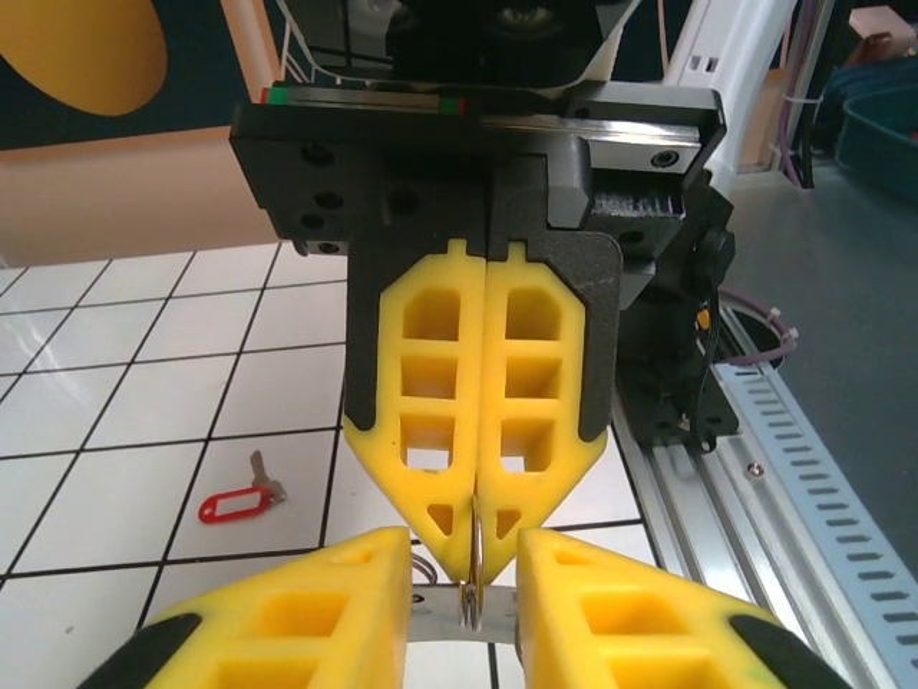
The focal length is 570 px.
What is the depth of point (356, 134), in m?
0.112
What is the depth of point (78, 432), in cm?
44.3
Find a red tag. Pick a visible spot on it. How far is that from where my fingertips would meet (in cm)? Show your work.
Where the fingertips would meet: pixel (464, 554), depth ≈ 9.4 cm
Red tag: pixel (208, 508), depth ≈ 37.7 cm
Ahead = object depth − fingertip depth = 37.7 − 9.4 = 28.3 cm
Right of the fingertips ≈ -16.7 cm
Down from the fingertips ≈ 7.4 cm
Straight-line distance = √(ahead² + right² + down²) = √(28.3² + (-16.7)² + 7.4²) = 33.7 cm
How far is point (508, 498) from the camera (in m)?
0.108
